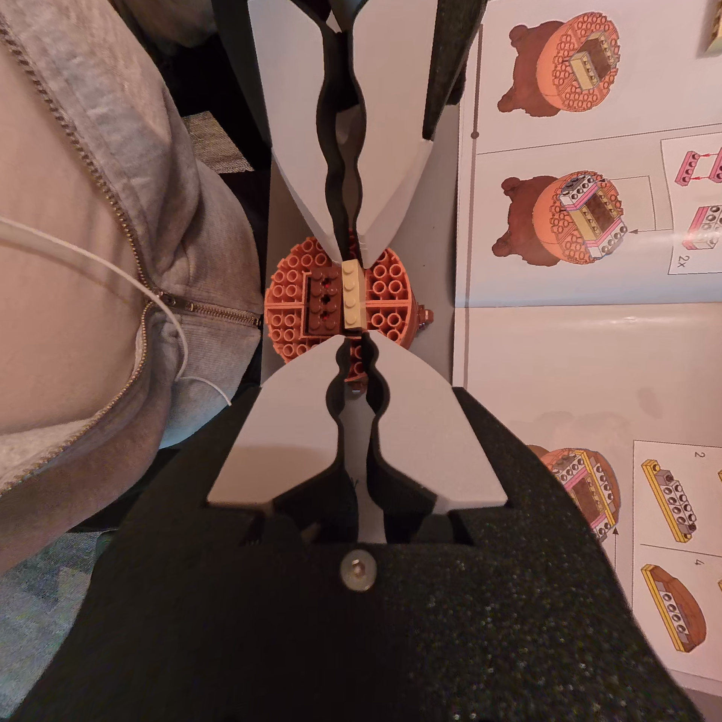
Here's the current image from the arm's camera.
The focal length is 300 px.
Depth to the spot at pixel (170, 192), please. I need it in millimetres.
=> It's roughly 182 millimetres from the lens.
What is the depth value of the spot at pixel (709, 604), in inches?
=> I'd say 6.0 inches.
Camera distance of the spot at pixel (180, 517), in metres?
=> I'd estimate 0.060 metres.
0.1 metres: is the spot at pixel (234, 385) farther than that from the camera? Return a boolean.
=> true
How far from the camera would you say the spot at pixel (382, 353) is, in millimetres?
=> 110 millimetres, roughly.
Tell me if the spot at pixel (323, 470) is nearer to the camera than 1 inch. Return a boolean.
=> false
